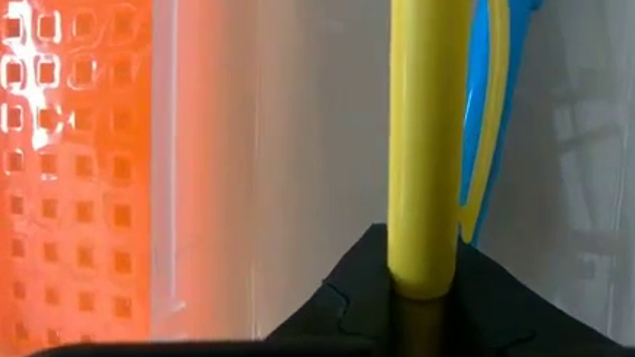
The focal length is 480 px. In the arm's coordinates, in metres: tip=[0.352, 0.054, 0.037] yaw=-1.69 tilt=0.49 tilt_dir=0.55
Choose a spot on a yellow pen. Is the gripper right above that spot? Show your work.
Yellow pen: at (426, 92)
Where the gripper would land: (445, 235)
Error right in the image: about 0.012 m, after correcting for the viewing angle (in raw pixels, the point is left of the landing spot)
Error up in the image: about 0.028 m
Image right, in the arm's axes = (cos(yaw), sin(yaw)) = (cos(-1.69), sin(-1.69)) = (-0.119, -0.993)
Image up, in the arm's axes = (-sin(yaw), cos(yaw)) = (0.993, -0.119)
Move = error right * image right + error up * image up = 0.012 * (-0.119, -0.993) + 0.028 * (0.993, -0.119) = (0.026, -0.015) m
Goal = tip + move = (0.352, 0.054) + (0.026, -0.015) = (0.378, 0.039) m
Length of the move = sqrt(0.026^2 + (-0.015)^2) = 0.030 m
Lined up (within 0.02 m)? 0.030 >= 0.02, so no
